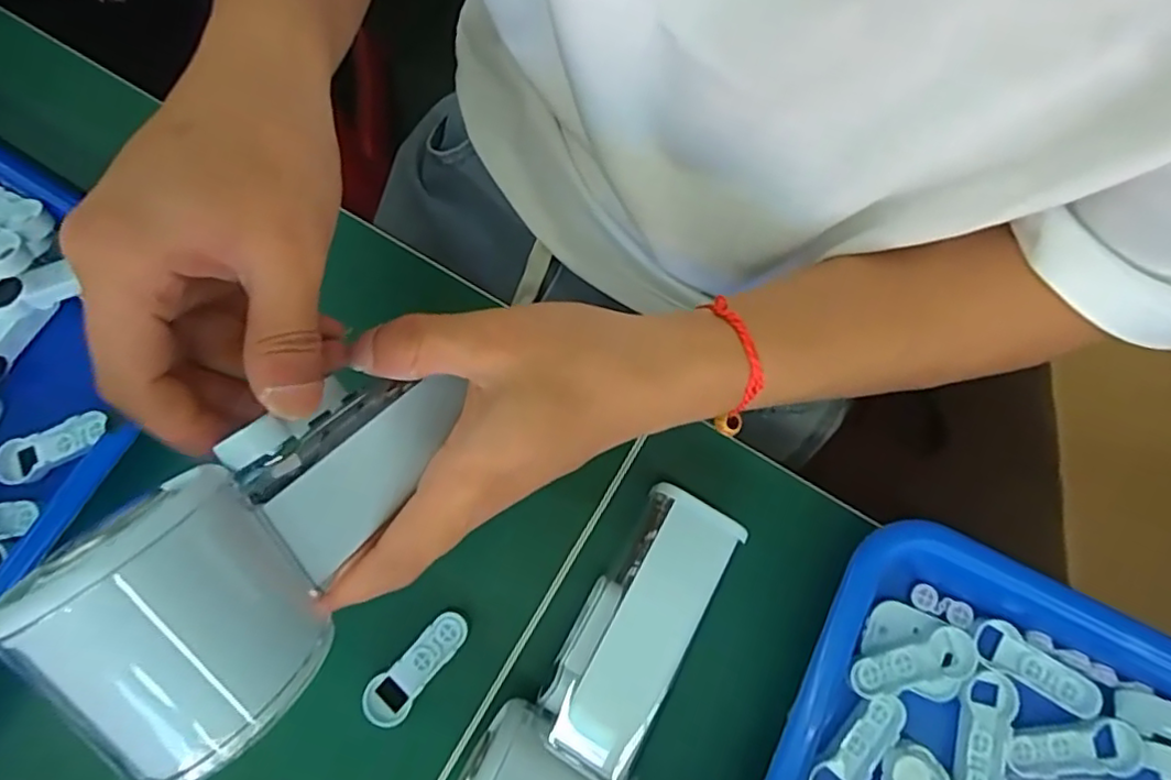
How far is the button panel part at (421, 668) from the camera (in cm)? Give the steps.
Endpoints: (457, 612), (371, 724)
Actual size: about 5.7 cm
Size in the image = sqrt((457 - 371)^2 + (724 - 612)^2) = 141 px
Focal length: about 660 px
Depth = focal length * actual size / size in the image = 660 * 5.7 / 141 = 26.7 cm
